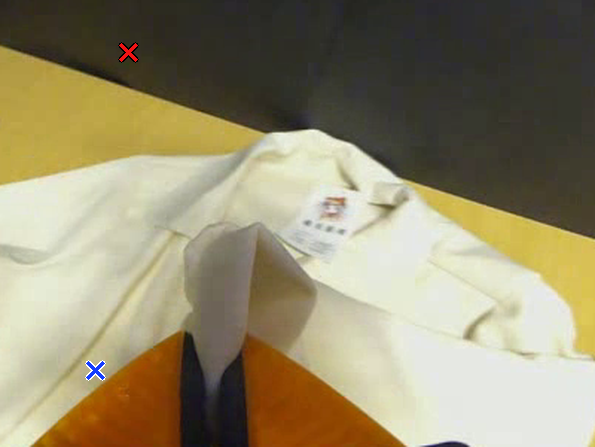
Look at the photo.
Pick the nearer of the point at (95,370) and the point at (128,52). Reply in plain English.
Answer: Measured from the camera, the closer of the point at (95,370) and the point at (128,52) is the point at (95,370).
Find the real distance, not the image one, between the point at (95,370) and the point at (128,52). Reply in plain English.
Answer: A string stretched from the point at (95,370) to the point at (128,52) would measure 30.2 centimeters.
